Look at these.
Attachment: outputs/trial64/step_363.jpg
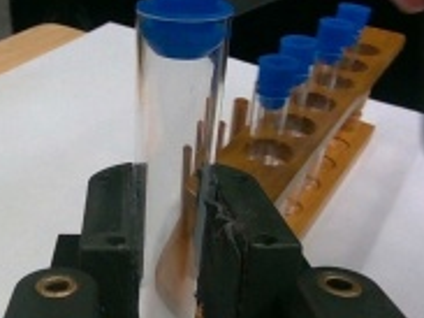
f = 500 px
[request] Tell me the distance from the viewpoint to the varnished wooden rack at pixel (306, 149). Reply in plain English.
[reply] The estimated depth of the varnished wooden rack at pixel (306, 149) from the camera is 243 millimetres.
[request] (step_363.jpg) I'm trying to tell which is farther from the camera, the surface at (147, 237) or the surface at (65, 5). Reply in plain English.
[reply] Out of the surface at (147, 237) and the surface at (65, 5), the one further from the camera is the surface at (65, 5).
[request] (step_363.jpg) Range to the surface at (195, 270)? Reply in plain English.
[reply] The distance between the lens and the surface at (195, 270) is 89 millimetres.
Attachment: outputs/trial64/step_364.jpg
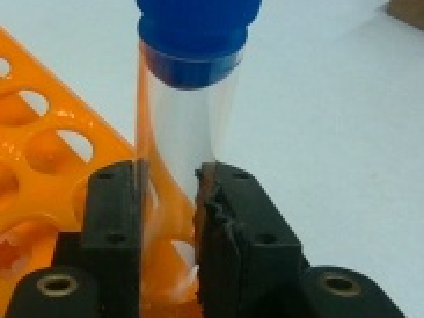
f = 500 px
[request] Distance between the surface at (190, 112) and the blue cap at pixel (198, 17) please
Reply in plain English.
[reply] Measured point to point, the surface at (190, 112) and the blue cap at pixel (198, 17) are 15 millimetres apart.
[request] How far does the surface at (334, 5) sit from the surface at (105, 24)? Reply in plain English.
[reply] A straight line from the surface at (105, 24) to the surface at (334, 5) would be 132 millimetres long.
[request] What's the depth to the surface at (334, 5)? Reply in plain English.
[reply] The surface at (334, 5) sits 307 millimetres from the camera.
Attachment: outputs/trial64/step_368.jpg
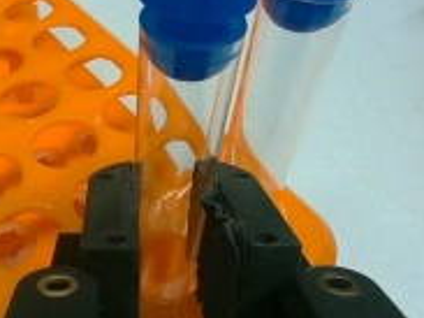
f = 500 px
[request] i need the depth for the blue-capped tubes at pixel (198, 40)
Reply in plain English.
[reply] From the viewpoint of this photo, the blue-capped tubes at pixel (198, 40) are 60 millimetres away.
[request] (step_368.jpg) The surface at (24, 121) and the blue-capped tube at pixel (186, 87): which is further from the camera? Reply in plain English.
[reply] Of the two, the surface at (24, 121) and the blue-capped tube at pixel (186, 87), the farther is the surface at (24, 121).
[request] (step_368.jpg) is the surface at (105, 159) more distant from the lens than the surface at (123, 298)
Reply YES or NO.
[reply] YES.
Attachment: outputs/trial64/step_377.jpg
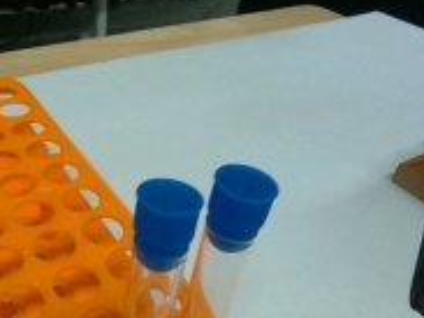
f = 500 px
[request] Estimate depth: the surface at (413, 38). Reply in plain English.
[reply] Looking through the camera, the surface at (413, 38) is about 636 millimetres away.
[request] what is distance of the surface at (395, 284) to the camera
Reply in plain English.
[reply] The range from the camera to the surface at (395, 284) is 289 millimetres.
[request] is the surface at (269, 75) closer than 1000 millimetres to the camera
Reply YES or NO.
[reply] YES.
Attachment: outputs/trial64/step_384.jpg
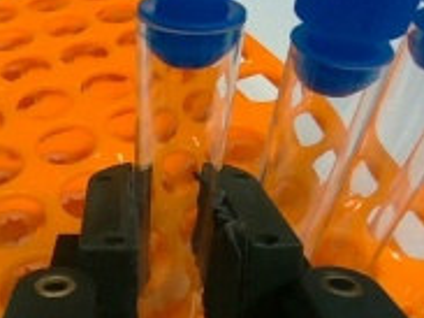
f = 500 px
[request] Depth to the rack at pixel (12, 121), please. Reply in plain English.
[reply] As far as I can tell, the rack at pixel (12, 121) is 153 millimetres from the camera.
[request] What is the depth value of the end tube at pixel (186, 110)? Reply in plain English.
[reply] Along the camera's viewing axis, the end tube at pixel (186, 110) is 63 millimetres out.
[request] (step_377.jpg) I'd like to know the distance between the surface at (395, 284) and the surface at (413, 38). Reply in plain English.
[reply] In the real scene, the surface at (395, 284) and the surface at (413, 38) are separated by 423 millimetres, point to point.
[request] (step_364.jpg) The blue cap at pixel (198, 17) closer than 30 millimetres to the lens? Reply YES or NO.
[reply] NO.
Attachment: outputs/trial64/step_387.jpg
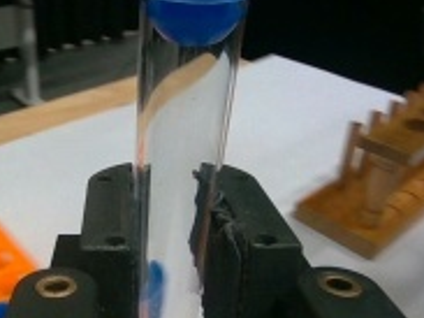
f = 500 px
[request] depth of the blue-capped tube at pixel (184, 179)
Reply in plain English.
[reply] The camera sees the blue-capped tube at pixel (184, 179) at a depth of 74 millimetres.
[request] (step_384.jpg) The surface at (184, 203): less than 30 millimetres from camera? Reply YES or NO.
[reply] NO.
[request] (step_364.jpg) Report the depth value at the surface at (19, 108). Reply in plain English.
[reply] In camera coordinates, the surface at (19, 108) has a depth of 143 millimetres.
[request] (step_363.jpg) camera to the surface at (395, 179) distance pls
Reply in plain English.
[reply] The estimated depth of the surface at (395, 179) from the camera is 389 millimetres.
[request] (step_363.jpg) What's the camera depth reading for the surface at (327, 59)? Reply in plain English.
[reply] The z-distance from the camera to the surface at (327, 59) is 271 millimetres.
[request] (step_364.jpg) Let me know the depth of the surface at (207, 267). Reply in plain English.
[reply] The surface at (207, 267) appears at a camera distance of 89 millimetres.
